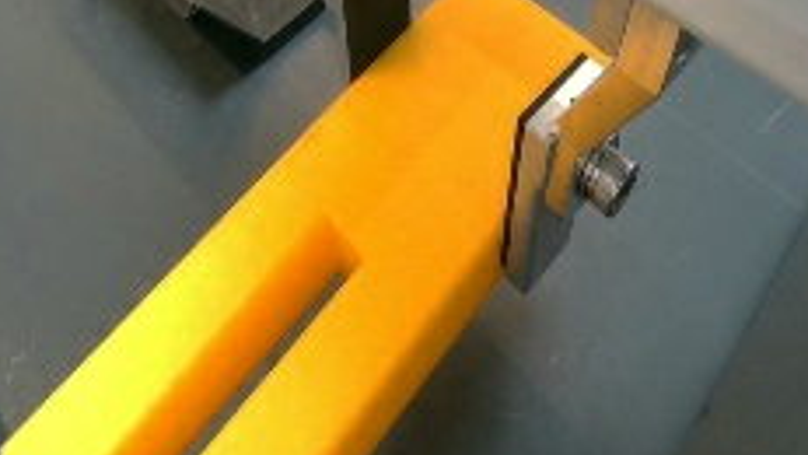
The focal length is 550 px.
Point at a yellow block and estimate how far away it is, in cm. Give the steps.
Location: (400, 190)
Edges: (189, 253), (399, 411)
Size in pixels = sqrt((399 - 189)^2 + (411 - 253)^2) = 263 px
Real size ≈ 6.0 cm
Distance from the camera = focal length * real size / size in pixels = 550 * 6.0 / 263 = 12.5 cm
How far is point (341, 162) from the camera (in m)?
0.14
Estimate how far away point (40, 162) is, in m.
0.22
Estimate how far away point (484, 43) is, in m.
0.15
